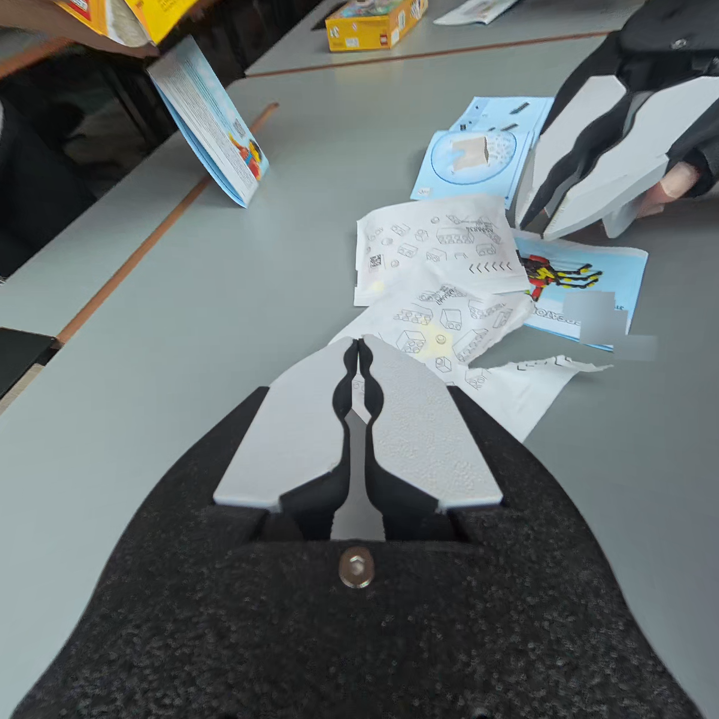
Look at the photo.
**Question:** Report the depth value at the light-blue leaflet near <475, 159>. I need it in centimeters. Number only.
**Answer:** 31.9

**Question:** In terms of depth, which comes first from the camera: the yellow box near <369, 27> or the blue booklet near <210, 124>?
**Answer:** blue booklet

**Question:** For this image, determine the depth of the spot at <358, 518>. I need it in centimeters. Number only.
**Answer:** 17.2

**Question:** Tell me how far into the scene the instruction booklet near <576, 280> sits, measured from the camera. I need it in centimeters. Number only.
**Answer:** 23.6

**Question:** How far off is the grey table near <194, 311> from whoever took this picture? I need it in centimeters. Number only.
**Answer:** 29.1

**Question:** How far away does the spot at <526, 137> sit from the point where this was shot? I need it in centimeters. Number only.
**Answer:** 30.8

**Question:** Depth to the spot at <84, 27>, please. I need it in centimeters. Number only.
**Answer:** 23.5

